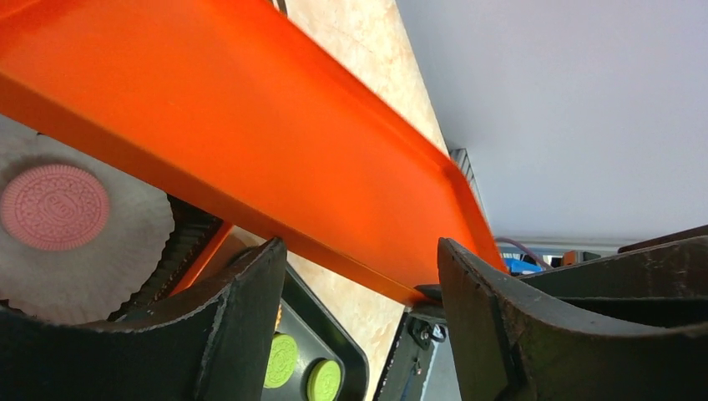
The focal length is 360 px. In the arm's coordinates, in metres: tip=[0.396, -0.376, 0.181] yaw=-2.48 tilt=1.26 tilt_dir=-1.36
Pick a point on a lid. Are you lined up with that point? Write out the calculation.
Lid: pixel (250, 125)
Going straight down, the gripper lands at: (335, 247)
Offset right in the picture ≈ -0.012 m
Offset up in the picture ≈ 0.063 m
Picture right, in the arm's axes = (cos(yaw), sin(yaw)) = (cos(-2.48), sin(-2.48)) = (-0.789, -0.614)
Picture up, in the arm's axes = (-sin(yaw), cos(yaw)) = (0.614, -0.789)
Move = offset right × picture right + offset up × picture up = -0.012 × (-0.789, -0.614) + 0.063 × (0.614, -0.789) = (0.048, -0.042) m
New position = tip + move = (0.396, -0.376) + (0.048, -0.042) = (0.444, -0.418) m
Length of the move = √(0.048² + (-0.042)²) = 0.064 m
Lined up (within 0.02 m)? 0.064 ≥ 0.02, so no
